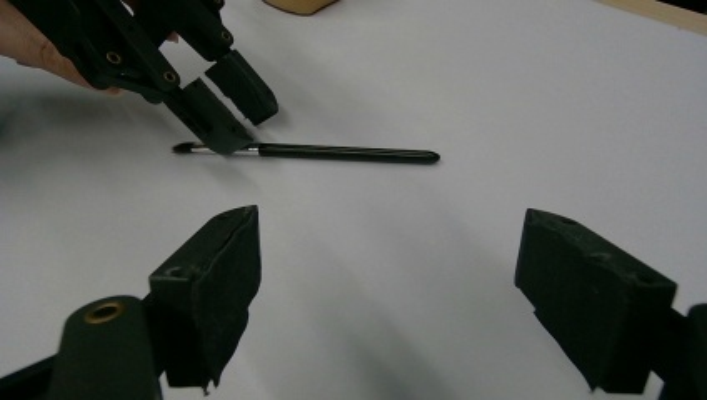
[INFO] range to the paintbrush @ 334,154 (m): 0.21
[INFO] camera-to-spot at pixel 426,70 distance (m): 0.25
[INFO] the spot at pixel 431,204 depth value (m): 0.18
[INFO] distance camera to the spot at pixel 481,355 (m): 0.14
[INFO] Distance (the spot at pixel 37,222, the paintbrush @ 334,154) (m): 0.16
